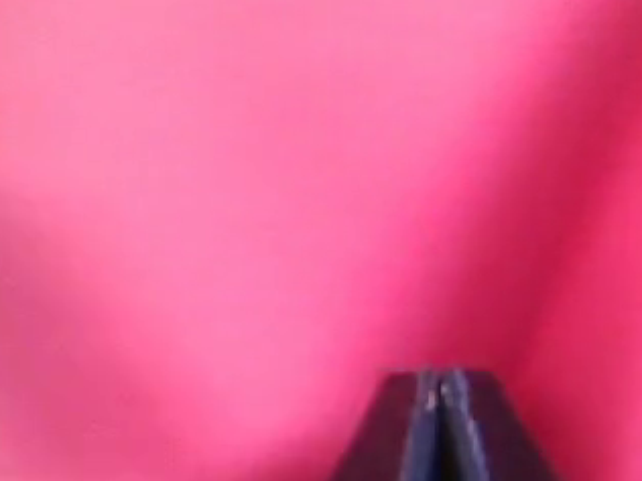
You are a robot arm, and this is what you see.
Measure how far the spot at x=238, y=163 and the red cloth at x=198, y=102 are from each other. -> 0.01 m
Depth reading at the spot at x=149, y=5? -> 0.13 m
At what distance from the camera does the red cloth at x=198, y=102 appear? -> 0.13 m
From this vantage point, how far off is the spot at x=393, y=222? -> 0.14 m
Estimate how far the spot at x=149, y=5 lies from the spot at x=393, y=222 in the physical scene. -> 0.04 m
